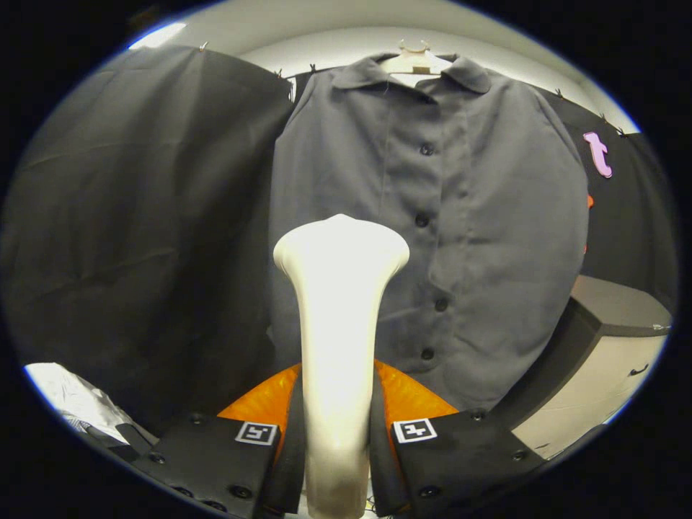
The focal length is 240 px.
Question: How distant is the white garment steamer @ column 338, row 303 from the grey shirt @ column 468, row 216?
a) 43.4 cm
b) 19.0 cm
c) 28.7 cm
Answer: b

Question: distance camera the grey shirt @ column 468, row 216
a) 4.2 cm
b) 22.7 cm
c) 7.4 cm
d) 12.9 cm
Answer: b

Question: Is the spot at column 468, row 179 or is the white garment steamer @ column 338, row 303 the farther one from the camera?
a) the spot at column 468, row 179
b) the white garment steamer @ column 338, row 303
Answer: a

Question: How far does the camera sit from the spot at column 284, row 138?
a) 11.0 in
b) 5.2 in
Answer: a

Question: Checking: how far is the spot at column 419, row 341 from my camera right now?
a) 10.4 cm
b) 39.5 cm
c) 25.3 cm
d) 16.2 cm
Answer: c

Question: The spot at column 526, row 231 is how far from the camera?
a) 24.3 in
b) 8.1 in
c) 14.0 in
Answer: b

